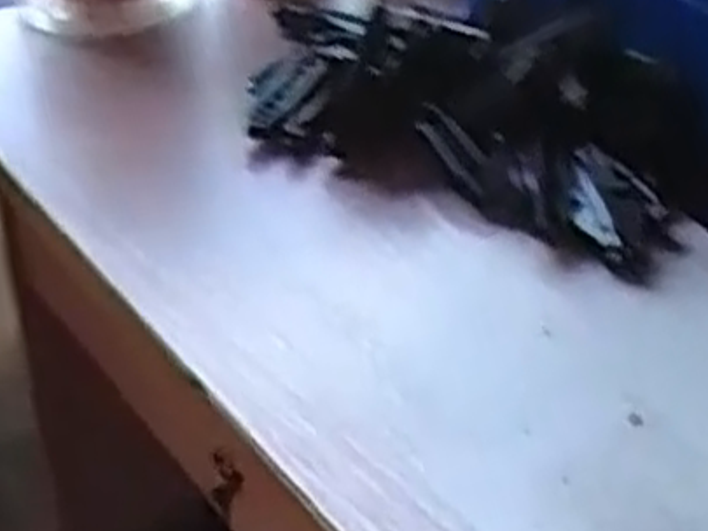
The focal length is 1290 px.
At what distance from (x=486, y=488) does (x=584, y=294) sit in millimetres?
139

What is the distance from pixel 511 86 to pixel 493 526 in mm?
268

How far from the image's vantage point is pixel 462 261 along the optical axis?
0.640 meters

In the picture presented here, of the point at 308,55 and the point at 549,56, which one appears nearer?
the point at 549,56

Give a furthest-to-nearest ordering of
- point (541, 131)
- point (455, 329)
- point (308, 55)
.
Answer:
point (308, 55) → point (541, 131) → point (455, 329)

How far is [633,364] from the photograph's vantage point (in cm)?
57.4

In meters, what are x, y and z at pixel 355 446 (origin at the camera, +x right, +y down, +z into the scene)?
(0.001, 0.076, 0.550)

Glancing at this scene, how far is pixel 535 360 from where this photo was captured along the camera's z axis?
22.72 inches

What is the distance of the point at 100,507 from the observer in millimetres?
1359

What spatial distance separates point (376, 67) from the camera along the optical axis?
69.8 centimetres

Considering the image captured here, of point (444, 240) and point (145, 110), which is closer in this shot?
point (444, 240)

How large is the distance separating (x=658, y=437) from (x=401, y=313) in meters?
0.141

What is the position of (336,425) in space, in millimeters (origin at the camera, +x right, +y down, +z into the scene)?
(-7, 69, 563)

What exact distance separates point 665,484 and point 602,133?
22.9 cm

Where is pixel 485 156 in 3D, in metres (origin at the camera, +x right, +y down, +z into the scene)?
(0.068, -0.057, 0.663)

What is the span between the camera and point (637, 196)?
26.05 inches

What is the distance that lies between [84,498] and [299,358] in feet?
2.635

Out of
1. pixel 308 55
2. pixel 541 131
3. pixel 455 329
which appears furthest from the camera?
pixel 308 55

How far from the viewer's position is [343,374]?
594 mm

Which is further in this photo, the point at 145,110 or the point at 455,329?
the point at 145,110

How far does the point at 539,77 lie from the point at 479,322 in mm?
158

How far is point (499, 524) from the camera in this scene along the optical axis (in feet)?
1.683

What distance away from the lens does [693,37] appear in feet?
2.129
